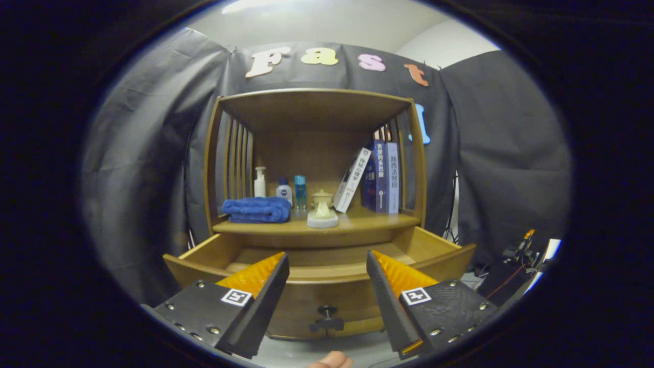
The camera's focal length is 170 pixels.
**Question:** In this photo, does point (231, 200) lie less than 30 cm from the point the shot was taken from? Write 1 for yes and 0 for no.
**Answer:** 0

**Question:** In this photo, does point (311, 232) lie less than 55 cm from the point the shot was taken from? Write 1 for yes and 0 for no.
**Answer:** 1

**Question:** In this photo, does point (355, 125) lie less than 100 cm from the point the shot was taken from? Write 1 for yes and 0 for no.
**Answer:** 1

**Question:** In this photo, does point (300, 90) lie less than 70 cm from the point the shot was taken from? Write 1 for yes and 0 for no.
**Answer:** 1

